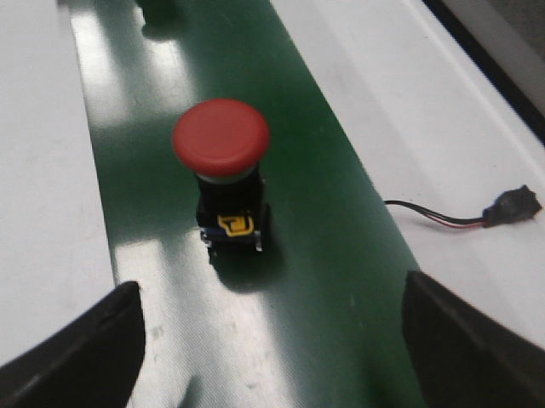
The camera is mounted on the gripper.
* **the red button at x=220, y=138 forward distance from tips along the gripper's pointing direction:** 25 millimetres.
* **finger alignment to the red button at x=220, y=138:** 18 millimetres to the left, 43 millimetres up.
